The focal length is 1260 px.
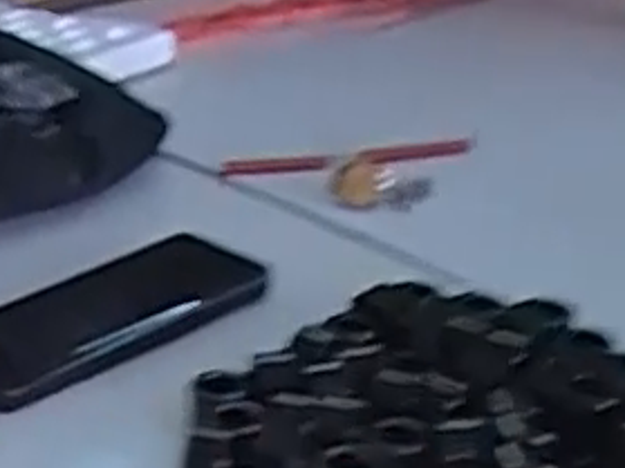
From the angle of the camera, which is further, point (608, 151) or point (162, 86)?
point (162, 86)

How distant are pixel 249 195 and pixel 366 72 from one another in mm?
293

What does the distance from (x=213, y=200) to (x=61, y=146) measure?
104 mm

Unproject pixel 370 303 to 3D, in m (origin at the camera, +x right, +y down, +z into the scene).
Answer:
(0.027, 0.032, 0.582)

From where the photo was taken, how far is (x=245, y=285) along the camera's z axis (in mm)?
633

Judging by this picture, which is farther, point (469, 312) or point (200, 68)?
point (200, 68)

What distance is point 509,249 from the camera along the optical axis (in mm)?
1027

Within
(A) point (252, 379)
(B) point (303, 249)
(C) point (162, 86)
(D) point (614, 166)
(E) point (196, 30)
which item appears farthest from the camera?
(E) point (196, 30)

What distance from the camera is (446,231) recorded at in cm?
104.1

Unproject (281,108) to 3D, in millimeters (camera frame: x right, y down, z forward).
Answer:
(-26, -103, 1039)

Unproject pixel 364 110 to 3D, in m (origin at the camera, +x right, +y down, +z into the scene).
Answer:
(0.040, -0.097, 1.004)

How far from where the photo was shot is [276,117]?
3.410ft

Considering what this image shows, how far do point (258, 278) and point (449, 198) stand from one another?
1.389 feet

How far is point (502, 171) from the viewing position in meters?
1.003

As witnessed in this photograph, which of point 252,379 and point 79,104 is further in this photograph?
point 79,104

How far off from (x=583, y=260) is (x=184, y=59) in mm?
370

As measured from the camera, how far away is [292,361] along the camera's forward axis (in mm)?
537

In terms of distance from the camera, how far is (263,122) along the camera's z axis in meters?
1.041

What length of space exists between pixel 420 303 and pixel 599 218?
0.420 metres

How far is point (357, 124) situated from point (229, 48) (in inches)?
6.48

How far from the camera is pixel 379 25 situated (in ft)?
3.774

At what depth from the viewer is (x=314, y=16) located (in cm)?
122.4

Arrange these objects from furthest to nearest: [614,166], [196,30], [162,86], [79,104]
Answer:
[196,30] > [162,86] > [614,166] > [79,104]
